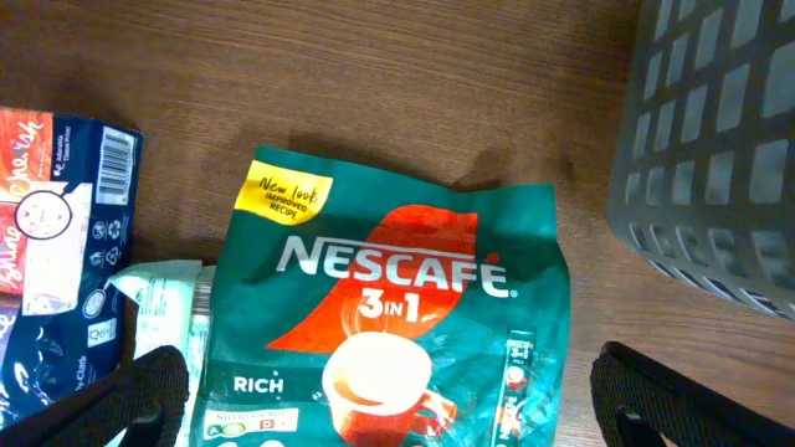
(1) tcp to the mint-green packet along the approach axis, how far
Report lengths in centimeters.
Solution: Estimated 10 centimeters.
